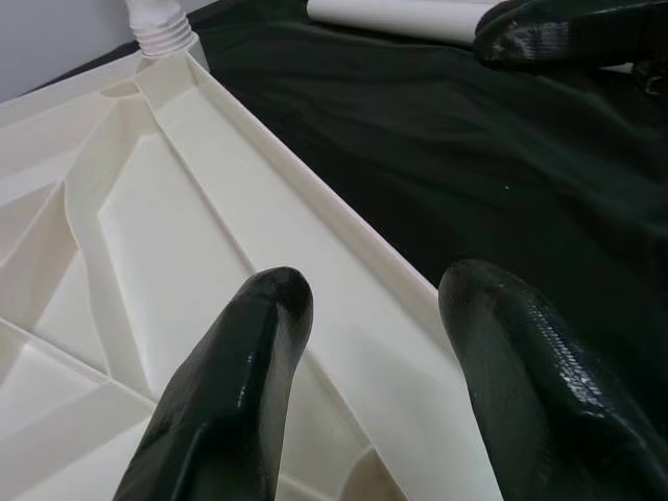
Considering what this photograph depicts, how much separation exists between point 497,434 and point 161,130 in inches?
11.48

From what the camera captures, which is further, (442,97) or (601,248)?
(442,97)

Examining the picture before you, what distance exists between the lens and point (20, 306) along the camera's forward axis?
197 millimetres

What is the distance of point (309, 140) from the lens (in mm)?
281

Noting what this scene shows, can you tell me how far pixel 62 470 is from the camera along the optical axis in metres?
0.141

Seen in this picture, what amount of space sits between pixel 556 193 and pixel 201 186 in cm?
19.0

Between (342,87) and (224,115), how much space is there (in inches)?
3.63

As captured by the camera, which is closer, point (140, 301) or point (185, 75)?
point (140, 301)

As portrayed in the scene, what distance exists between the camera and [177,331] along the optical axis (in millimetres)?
176

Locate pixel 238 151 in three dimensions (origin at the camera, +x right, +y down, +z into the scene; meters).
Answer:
(-0.058, -0.057, 0.256)

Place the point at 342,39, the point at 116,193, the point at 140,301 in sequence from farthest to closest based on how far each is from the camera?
1. the point at 342,39
2. the point at 116,193
3. the point at 140,301

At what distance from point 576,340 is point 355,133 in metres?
0.236

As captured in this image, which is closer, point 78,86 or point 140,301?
point 140,301

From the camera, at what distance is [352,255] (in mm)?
192

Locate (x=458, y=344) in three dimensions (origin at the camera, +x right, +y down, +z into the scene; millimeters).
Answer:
(26, 21, 92)

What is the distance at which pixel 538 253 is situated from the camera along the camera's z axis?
0.200 m

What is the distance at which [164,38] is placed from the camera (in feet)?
1.019

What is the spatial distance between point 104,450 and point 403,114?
0.813ft

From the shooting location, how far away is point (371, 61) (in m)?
0.343

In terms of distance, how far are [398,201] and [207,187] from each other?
0.346 feet

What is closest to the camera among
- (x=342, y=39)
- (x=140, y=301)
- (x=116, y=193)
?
(x=140, y=301)

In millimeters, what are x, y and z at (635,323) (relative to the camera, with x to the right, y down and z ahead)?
(120, 30, 170)

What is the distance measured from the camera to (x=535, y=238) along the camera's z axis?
0.206m
